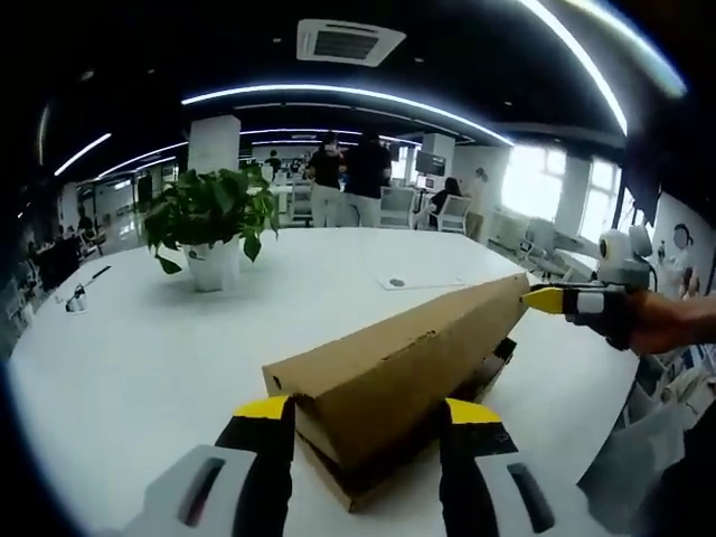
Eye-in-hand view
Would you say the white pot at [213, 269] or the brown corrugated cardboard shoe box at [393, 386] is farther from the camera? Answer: white pot
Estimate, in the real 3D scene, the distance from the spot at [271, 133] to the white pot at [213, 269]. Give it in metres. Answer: 6.28
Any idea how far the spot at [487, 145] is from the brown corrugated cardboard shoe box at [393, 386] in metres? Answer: 6.30
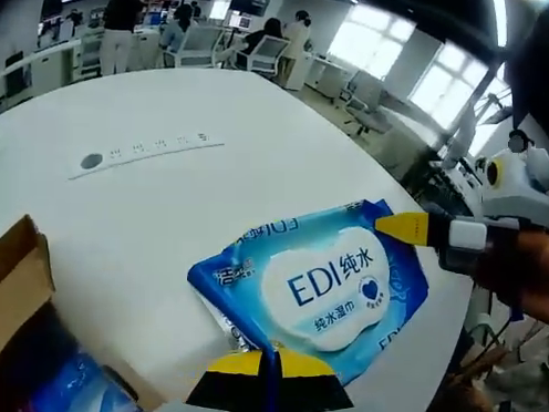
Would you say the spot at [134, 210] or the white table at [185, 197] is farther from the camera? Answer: white table at [185, 197]
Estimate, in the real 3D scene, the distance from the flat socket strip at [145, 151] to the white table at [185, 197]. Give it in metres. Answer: 0.14
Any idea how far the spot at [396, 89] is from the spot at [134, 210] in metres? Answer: 4.53
